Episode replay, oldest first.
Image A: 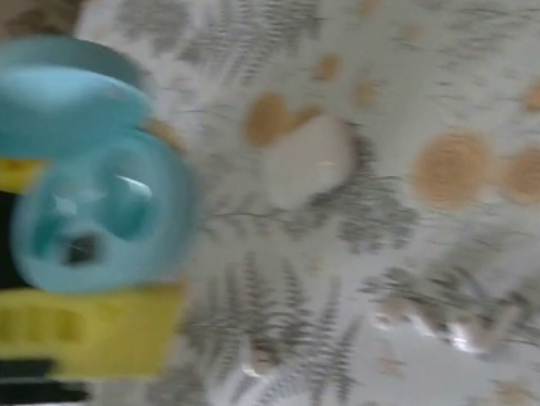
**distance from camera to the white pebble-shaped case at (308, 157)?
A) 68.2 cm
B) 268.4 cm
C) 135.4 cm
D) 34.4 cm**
D

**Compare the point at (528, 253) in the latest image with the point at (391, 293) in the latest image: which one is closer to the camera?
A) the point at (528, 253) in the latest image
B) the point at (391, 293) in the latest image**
A

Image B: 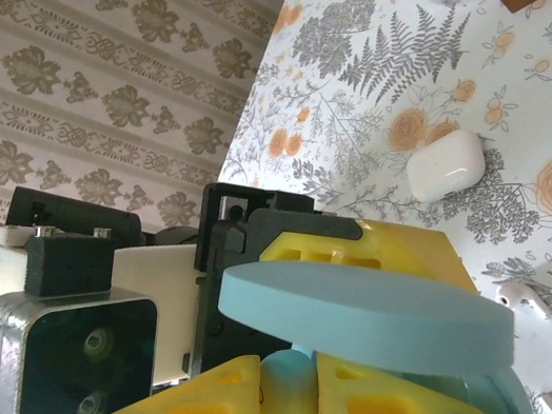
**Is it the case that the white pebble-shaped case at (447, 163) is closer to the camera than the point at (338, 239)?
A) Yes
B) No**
B

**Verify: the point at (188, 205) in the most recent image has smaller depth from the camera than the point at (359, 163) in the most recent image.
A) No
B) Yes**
A

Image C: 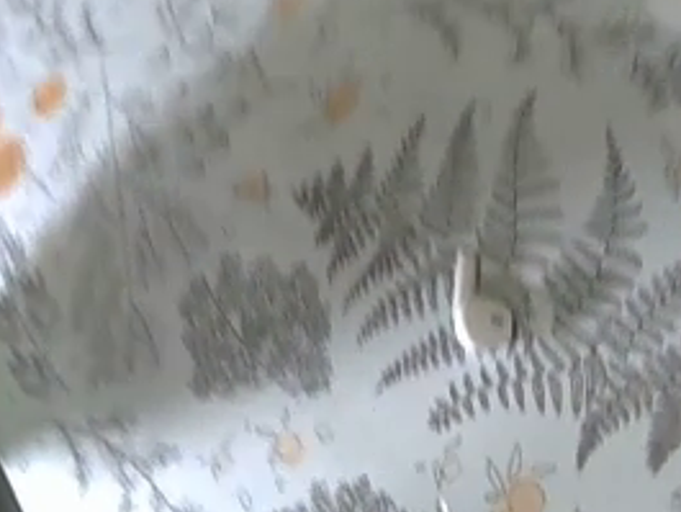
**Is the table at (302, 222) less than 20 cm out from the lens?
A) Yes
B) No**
B

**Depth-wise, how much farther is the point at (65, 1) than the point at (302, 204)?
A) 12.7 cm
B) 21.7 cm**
A

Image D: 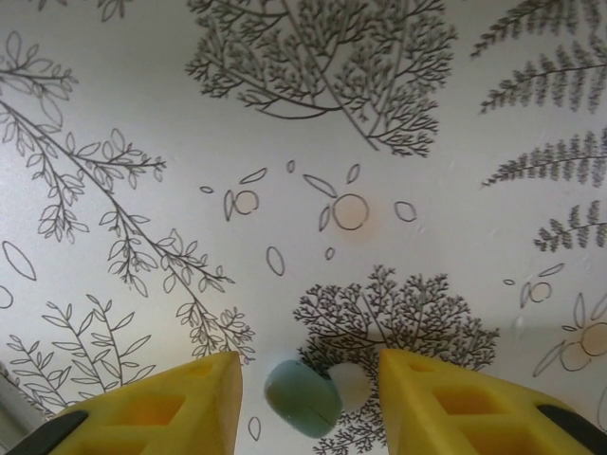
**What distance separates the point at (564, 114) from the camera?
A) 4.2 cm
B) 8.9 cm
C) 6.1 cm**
B

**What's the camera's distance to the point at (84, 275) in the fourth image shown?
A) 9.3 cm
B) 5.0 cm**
A

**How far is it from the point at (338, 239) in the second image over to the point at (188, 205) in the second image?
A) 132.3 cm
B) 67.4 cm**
B

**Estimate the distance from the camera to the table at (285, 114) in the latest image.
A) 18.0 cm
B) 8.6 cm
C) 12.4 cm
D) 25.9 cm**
B

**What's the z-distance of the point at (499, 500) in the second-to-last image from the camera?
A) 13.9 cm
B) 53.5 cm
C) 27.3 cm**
C

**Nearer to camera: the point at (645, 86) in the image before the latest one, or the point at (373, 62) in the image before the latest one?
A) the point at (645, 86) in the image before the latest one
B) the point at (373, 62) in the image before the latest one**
A

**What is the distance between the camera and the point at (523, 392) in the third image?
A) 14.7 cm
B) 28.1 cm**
B

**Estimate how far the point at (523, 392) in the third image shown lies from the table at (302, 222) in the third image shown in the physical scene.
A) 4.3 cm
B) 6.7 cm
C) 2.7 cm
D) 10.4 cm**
D

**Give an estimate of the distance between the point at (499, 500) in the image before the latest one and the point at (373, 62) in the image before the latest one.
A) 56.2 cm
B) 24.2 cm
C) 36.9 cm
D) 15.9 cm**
D

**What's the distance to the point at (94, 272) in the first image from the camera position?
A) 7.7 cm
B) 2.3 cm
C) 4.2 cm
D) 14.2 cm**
D

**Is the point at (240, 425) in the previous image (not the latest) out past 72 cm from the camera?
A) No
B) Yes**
A

